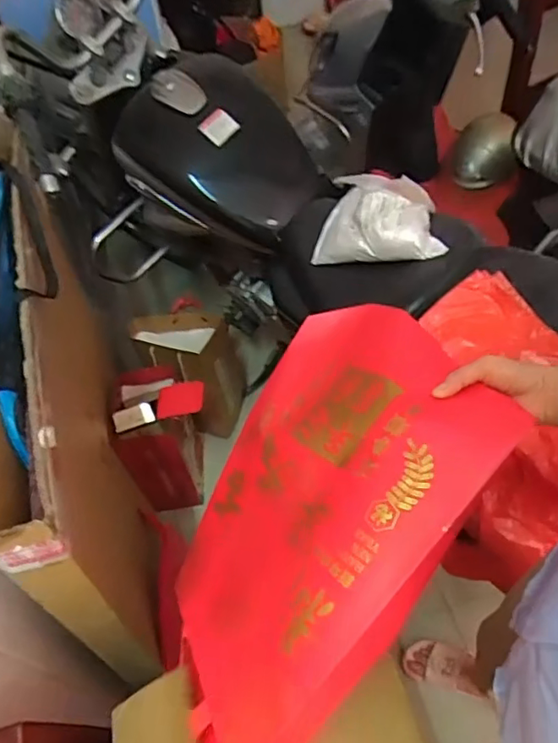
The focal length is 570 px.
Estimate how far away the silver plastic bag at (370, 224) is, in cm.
114.3
